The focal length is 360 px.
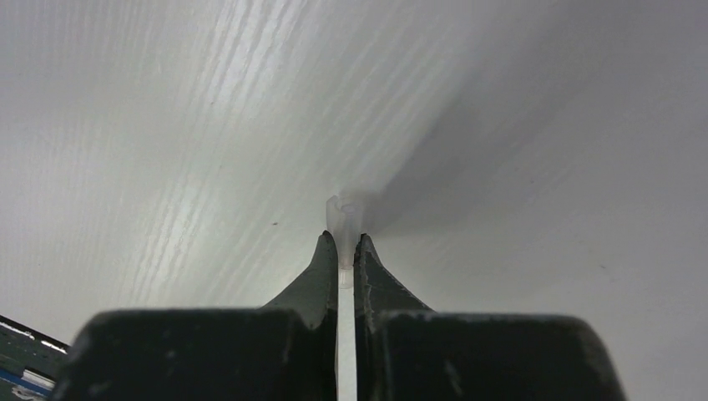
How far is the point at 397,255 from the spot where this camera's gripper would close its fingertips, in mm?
24

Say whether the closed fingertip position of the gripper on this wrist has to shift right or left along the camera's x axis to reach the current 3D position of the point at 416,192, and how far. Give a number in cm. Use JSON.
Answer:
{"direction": "right", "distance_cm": 2.7}

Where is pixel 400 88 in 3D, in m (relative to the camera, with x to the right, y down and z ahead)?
(0.016, -0.038, 0.122)

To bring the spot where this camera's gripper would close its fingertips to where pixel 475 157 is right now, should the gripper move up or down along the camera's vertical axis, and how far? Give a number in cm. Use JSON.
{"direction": "up", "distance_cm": 3.3}

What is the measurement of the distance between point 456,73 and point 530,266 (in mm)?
88

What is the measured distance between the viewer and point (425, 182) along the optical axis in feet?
0.454

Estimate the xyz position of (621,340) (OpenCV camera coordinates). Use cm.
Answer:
(12.4, 6.4, 16.5)

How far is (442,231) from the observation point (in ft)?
0.488

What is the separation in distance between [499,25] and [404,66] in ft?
0.100

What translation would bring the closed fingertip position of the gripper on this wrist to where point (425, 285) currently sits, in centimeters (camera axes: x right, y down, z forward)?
(3.5, 2.1, 1.5)

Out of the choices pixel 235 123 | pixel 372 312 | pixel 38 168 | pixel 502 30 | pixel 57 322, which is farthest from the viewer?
pixel 57 322

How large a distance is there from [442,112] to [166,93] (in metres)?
0.102

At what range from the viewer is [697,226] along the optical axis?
13.2cm

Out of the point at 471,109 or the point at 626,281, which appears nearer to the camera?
the point at 471,109

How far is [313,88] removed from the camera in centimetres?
12.6

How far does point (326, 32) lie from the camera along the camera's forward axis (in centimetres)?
11.7

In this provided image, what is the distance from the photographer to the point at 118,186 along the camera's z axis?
16.0 centimetres

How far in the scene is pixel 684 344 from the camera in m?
0.161

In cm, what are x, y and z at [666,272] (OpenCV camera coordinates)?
(12.6, 2.8, 14.4)

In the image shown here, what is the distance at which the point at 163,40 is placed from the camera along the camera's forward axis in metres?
0.125

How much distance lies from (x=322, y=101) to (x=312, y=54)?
1.6 cm

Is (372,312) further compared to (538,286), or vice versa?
(538,286)

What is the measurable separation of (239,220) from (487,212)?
0.105 meters

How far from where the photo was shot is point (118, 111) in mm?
141

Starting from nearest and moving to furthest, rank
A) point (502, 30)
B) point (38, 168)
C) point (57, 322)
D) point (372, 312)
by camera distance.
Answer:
point (372, 312) → point (502, 30) → point (38, 168) → point (57, 322)

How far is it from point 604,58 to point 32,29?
0.194 m

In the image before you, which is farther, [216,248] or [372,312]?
[216,248]
